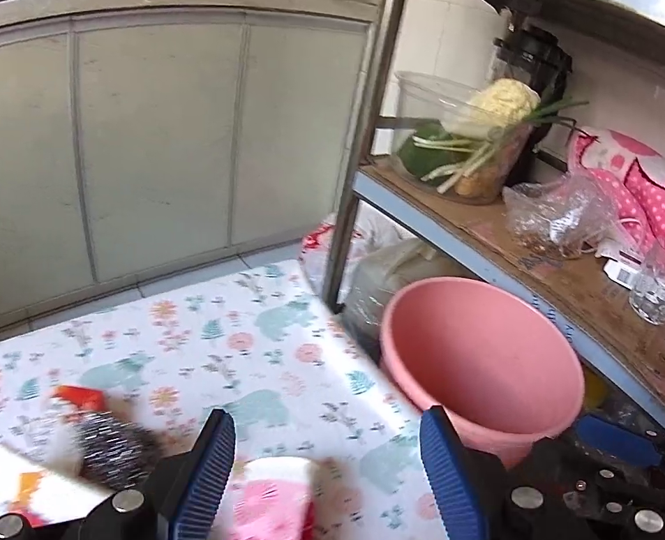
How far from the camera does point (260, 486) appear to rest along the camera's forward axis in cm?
23.4

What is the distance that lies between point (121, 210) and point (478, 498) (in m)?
1.022

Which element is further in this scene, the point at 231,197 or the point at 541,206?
the point at 231,197

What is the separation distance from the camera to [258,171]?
1128 millimetres

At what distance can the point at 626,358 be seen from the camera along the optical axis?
1.265ft

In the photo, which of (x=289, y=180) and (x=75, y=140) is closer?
(x=75, y=140)

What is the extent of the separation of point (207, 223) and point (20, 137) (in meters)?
0.555

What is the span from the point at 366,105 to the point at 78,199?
66.0 cm

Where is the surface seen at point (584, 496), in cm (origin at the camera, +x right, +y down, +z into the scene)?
(11.4, 9.9, 14.9)

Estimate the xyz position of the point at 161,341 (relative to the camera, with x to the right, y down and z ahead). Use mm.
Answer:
(-146, 59, 344)

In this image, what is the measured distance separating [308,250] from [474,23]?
2.298ft

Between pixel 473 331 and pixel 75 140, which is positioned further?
pixel 75 140

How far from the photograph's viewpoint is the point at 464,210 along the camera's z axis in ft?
1.938

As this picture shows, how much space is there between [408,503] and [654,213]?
60.4 cm

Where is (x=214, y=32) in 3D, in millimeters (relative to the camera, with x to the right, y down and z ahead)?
(-258, -534, 829)

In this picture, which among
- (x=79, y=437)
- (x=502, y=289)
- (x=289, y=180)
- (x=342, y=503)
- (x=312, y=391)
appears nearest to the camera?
(x=79, y=437)

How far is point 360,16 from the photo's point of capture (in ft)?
3.331

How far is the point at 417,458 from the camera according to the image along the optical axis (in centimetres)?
29.5

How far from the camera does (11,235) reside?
2.493ft

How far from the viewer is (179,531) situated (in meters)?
0.068

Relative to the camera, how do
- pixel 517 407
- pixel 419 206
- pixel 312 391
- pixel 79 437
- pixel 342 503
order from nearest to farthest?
pixel 79 437 < pixel 342 503 < pixel 312 391 < pixel 517 407 < pixel 419 206

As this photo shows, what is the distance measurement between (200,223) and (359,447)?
920mm

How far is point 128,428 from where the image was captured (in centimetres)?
22.0
